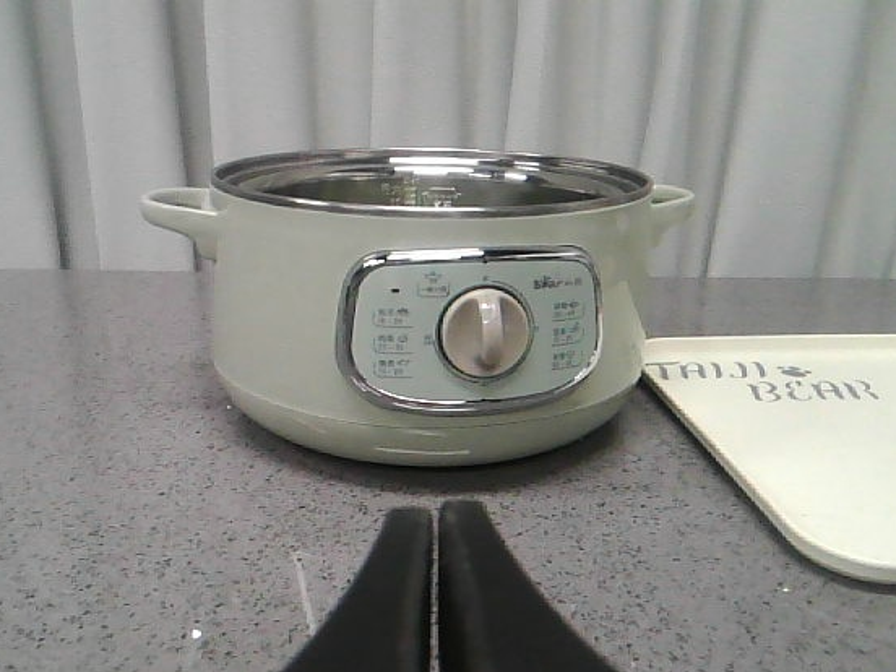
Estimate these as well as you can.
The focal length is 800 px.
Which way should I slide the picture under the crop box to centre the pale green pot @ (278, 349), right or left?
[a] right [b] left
a
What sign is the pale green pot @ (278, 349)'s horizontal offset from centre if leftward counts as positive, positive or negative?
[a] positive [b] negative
a
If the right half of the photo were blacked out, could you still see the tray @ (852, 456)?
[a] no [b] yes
a
